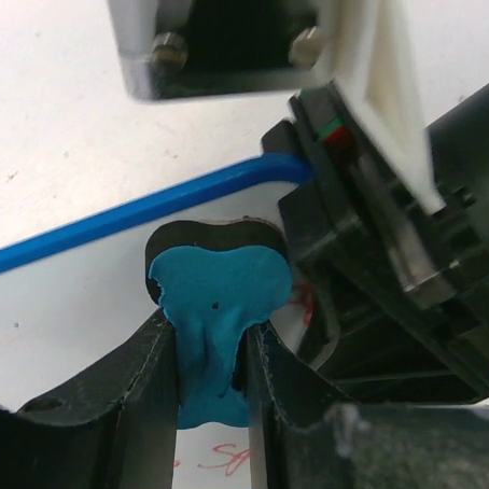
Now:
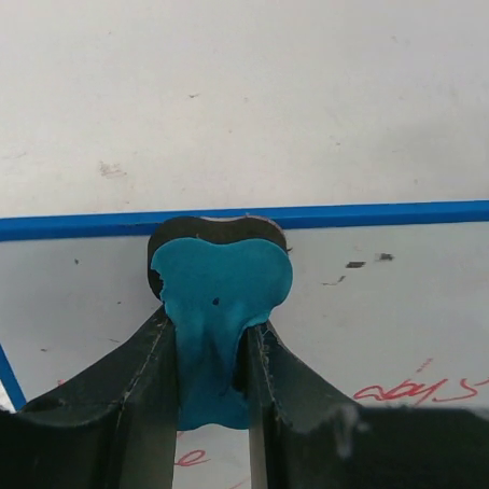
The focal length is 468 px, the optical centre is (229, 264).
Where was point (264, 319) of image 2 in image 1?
on the gripper
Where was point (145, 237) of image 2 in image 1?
moved
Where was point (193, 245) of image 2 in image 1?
moved
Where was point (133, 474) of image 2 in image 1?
on the gripper
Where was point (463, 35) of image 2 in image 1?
out of view
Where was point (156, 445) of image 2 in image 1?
on the gripper
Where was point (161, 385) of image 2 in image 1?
on the gripper
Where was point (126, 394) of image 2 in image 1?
on the gripper
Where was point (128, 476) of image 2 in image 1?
on the gripper
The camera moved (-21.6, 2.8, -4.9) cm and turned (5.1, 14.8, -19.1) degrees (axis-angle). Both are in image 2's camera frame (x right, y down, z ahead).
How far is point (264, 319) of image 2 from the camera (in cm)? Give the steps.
Match in image 1: it moves with the camera, so can't triangulate
Estimated depth ≈ 12.2 cm
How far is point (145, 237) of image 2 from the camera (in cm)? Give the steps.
Match in image 1: it moved, so can't triangulate
Estimated depth ≈ 13.3 cm
